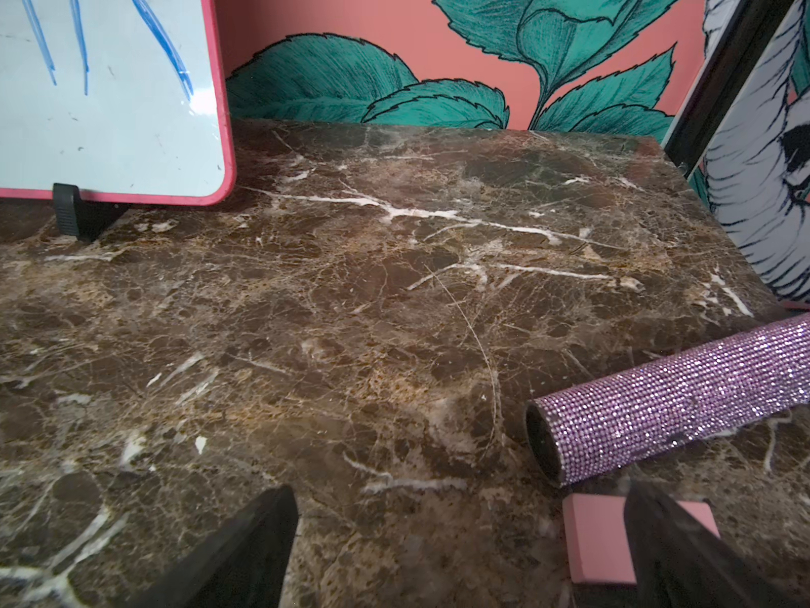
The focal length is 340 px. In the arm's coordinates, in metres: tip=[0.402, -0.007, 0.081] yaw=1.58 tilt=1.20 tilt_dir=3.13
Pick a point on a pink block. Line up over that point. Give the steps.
Pink block: pixel (593, 537)
Where the gripper would land: (444, 555)
Gap right in the image: about 0.060 m
Gap up in the image: about 0.004 m
Image right, in the arm's axes = (cos(yaw), sin(yaw)) = (cos(1.58), sin(1.58)) = (-0.009, 1.000)
Image up, in the arm's axes = (-sin(yaw), cos(yaw)) = (-1.000, -0.009)
Move = gap right * image right + gap up * image up = 0.060 * (-0.009, 1.000) + 0.004 * (-1.000, -0.009) = (-0.005, 0.060) m
Target = tip + move = (0.402, -0.007) + (-0.005, 0.060) = (0.397, 0.053) m
Length of the move = sqrt((-0.005)^2 + 0.060^2) = 0.060 m
Lined up already (within 0.02 m)? 0.060 >= 0.02, so no
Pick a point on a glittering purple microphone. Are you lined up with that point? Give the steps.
Glittering purple microphone: pixel (711, 389)
Where the gripper would land: (444, 555)
Gap right in the image: about 0.123 m
Gap up in the image: about 0.058 m
Image right, in the arm's axes = (cos(yaw), sin(yaw)) = (cos(1.58), sin(1.58)) = (-0.009, 1.000)
Image up, in the arm's axes = (-sin(yaw), cos(yaw)) = (-1.000, -0.009)
Move = gap right * image right + gap up * image up = 0.123 * (-0.009, 1.000) + 0.058 * (-1.000, -0.009) = (-0.059, 0.122) m
Target = tip + move = (0.402, -0.007) + (-0.059, 0.122) = (0.343, 0.115) m
Length of the move = sqrt((-0.059)^2 + 0.122^2) = 0.136 m
Lined up (within 0.02 m)? 0.136 >= 0.02, so no
